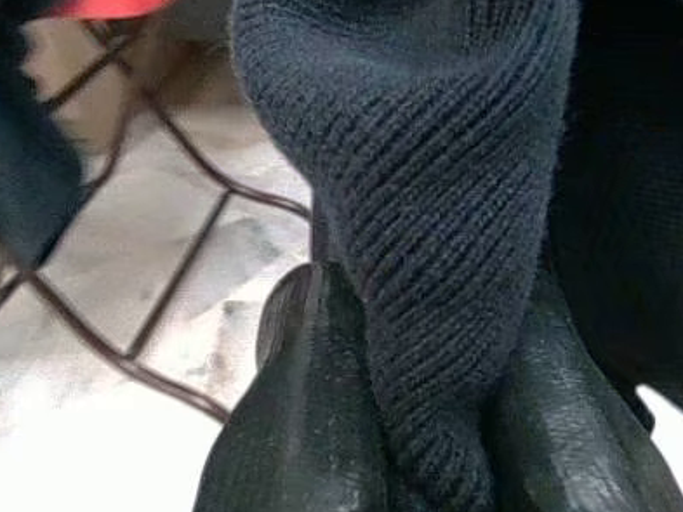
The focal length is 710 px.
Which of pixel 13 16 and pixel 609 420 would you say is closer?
pixel 609 420

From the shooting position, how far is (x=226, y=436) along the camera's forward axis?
6.2 cm

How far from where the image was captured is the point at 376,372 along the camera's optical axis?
6.2 centimetres

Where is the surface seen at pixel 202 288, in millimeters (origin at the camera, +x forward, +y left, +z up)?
(1159, 227, -55)

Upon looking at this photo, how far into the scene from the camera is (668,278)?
0.098m

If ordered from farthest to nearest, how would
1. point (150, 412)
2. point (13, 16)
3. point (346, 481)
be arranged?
point (150, 412)
point (13, 16)
point (346, 481)

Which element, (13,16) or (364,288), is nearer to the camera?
(364,288)

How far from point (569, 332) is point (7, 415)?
42.57 inches

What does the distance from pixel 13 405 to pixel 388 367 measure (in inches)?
42.81

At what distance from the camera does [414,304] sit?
0.060m

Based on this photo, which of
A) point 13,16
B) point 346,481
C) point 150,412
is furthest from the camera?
point 150,412

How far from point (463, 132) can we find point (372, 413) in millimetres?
25

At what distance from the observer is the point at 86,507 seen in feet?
2.942

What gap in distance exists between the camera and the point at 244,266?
119.4cm

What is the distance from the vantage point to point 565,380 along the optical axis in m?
0.062

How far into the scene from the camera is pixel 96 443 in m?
0.962

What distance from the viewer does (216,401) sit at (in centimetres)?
95.5

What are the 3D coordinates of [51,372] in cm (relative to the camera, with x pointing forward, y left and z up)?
(106.1, 43.2, -17.4)

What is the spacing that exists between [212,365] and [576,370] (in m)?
1.009

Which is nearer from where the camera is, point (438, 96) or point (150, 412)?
point (438, 96)

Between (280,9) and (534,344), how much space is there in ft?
0.146

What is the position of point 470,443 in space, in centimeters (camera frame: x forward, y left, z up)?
(6.1, -1.1, -1.6)
